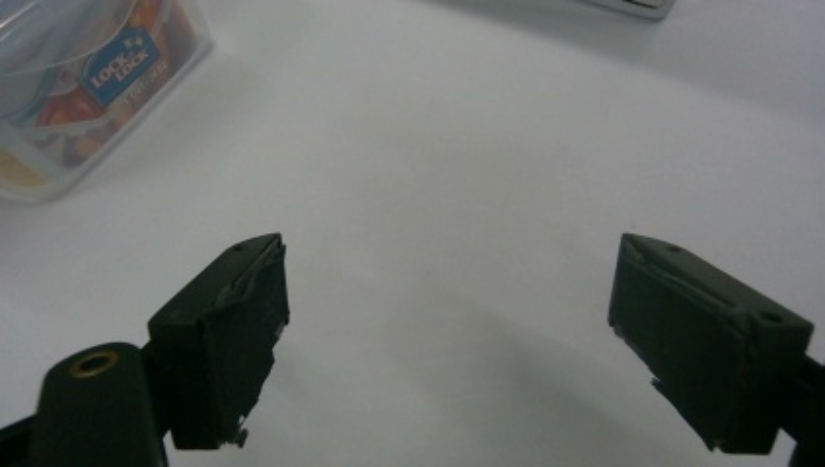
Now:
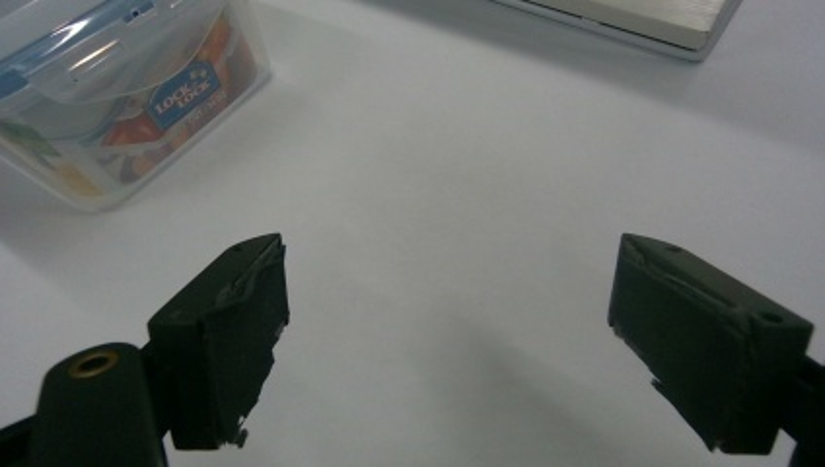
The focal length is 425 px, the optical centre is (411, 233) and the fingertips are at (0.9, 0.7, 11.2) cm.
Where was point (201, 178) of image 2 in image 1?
[149, 157]
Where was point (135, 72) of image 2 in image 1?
[62, 40]
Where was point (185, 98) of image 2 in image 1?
[123, 69]
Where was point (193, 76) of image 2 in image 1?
[128, 45]
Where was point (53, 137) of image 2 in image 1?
out of view
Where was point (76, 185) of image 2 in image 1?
[12, 174]
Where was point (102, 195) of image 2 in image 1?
[43, 183]
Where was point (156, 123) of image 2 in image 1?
[95, 98]
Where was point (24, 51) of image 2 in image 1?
out of view
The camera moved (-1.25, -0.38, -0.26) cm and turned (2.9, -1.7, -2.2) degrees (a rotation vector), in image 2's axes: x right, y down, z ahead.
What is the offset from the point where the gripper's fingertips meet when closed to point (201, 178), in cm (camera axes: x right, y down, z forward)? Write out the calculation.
Same point in image 1: (149, 157)
Lens distortion: small
With the camera's turn undone = (149, 157) rotated by (-2.9, 1.7, 2.2) degrees = (171, 171)
Shift in x = 171 − 201 = -30 px
Pixels from centre = 171 − 411 = -240 px
Depth = (focal length × move right − pixels from centre × move ahead) ÷ shift = (425 × (-1.25) − (-240) × (-0.26)) ÷ (-30) = (-531.25 − 62.4) ÷ (-30) = -593.65 ÷ (-30) = 19.8 cm
Right of the camera = (x − centre x) × depth ÷ focal length = (201 − 411) × 19.8 ÷ 425 = -9.8 cm
Down from the camera = (y − centre y) × depth ÷ focal length = (178 − 233) × 19.8 ÷ 425 = -2.6 cm
Offset = (right, down, depth) − fingertips = (-9.8, -2.6, 19.8) − (0.9, 0.7, 11.2) = (-10.7, -3.3, 8.6) cm
Between the fingers? no
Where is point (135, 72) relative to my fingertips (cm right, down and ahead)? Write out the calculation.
Same point in image 1: (62, 40)
Lens distortion: small
With the camera's turn undone = (62, 40) rotated by (-2.9, 1.7, 2.2) degrees = (97, 57)
Shift in x = 97 − 135 = -38 px
Pixels from centre = 97 − 411 = -314 px
Depth = (focal length × move right − pixels from centre × move ahead) ÷ shift = (425 × (-1.25) − (-314) × (-0.26)) ÷ (-38) = (-531.25 − 81.64) ÷ (-38) = -612.89 ÷ (-38) = 16.1 cm
Right of the camera = (x − centre x) × depth ÷ focal length = (135 − 411) × 16.1 ÷ 425 = -10.5 cm
Down from the camera = (y − centre y) × depth ÷ focal length = (72 − 233) × 16.1 ÷ 425 = -6.1 cm
Offset = (right, down, depth) − fingertips = (-10.5, -6.1, 16.1) − (0.9, 0.7, 11.2) = (-11.4, -6.8, 4.9) cm
Between the fingers? no
